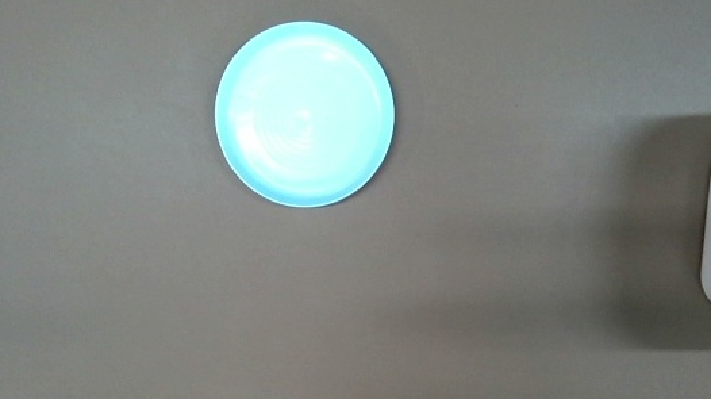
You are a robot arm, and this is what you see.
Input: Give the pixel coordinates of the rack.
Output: not in the image
Input: Is the blue plate's width bigger than 9 centimetres? True or false?
Output: true
